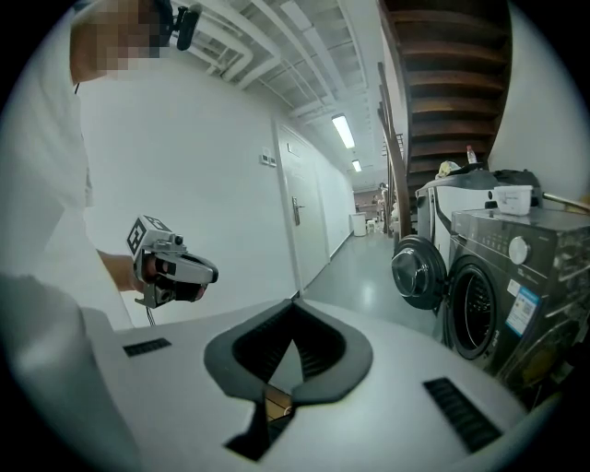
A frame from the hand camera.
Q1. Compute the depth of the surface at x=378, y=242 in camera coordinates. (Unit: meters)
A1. 3.254 meters

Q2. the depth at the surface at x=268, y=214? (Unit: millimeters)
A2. 1205 millimeters

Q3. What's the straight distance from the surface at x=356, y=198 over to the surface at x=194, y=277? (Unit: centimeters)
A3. 497.9 centimeters

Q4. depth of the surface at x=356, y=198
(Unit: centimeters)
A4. 445.4 centimeters

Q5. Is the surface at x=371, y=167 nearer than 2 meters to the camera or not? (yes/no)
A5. No

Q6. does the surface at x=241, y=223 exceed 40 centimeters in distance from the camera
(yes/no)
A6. Yes

